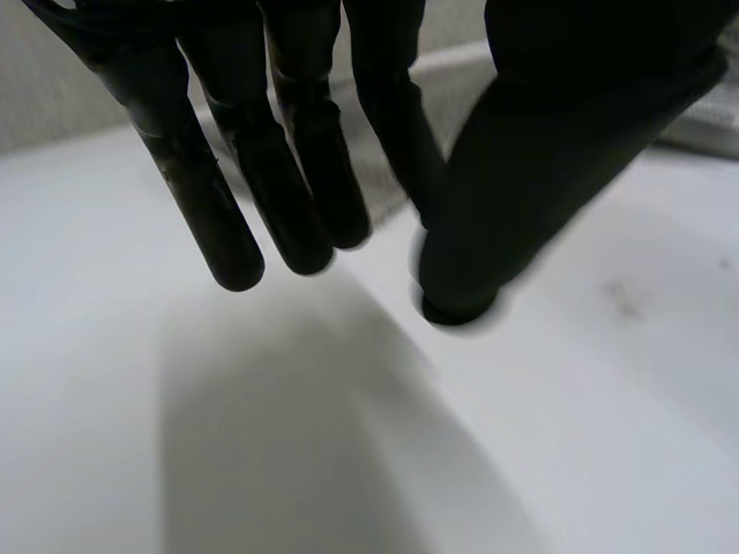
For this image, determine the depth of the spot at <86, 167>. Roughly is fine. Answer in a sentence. The distance between the lens and the spot at <86, 167> is 55 centimeters.
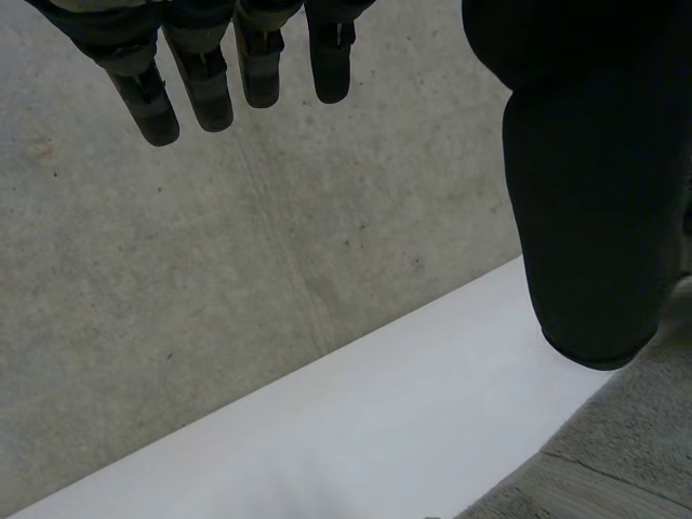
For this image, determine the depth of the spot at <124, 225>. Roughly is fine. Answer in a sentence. The distance between the lens and the spot at <124, 225> is 56 centimeters.
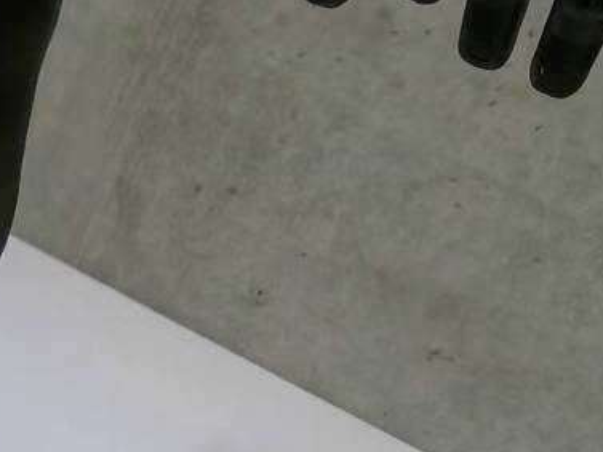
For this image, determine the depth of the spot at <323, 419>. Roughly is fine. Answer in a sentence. The distance between the lens and the spot at <323, 419> is 67 centimeters.
